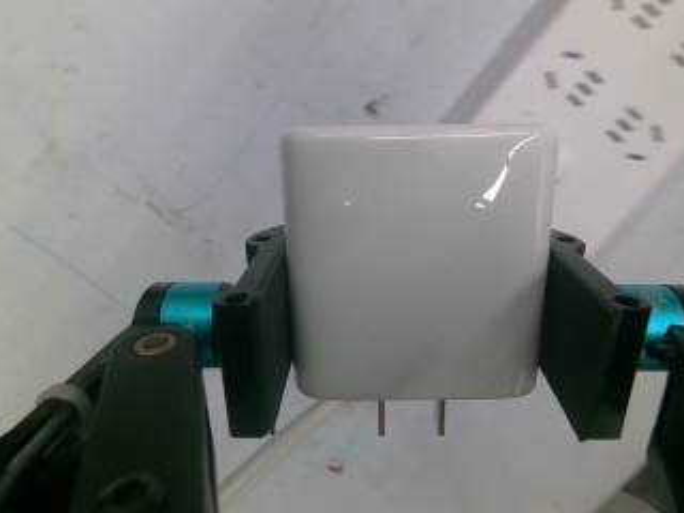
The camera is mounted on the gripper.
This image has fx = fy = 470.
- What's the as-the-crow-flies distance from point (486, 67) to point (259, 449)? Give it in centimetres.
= 24.7
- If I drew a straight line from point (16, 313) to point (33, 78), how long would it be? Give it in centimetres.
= 12.7
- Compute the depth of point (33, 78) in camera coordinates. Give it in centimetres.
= 24.1
